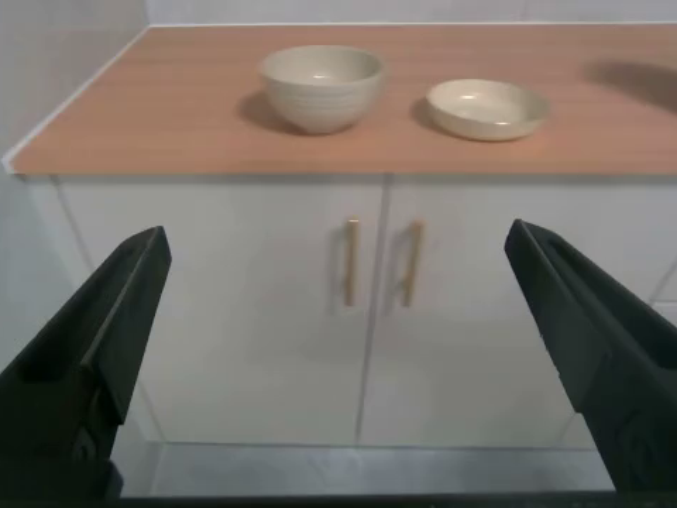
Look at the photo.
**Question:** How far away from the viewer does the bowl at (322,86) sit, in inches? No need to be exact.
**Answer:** 18 in

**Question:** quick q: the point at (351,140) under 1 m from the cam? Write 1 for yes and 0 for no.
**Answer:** 1

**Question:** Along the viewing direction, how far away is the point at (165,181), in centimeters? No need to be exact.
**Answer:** 51 cm

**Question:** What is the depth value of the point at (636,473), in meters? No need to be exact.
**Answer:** 0.08 m

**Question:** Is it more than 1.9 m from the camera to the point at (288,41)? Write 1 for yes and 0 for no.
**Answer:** 0

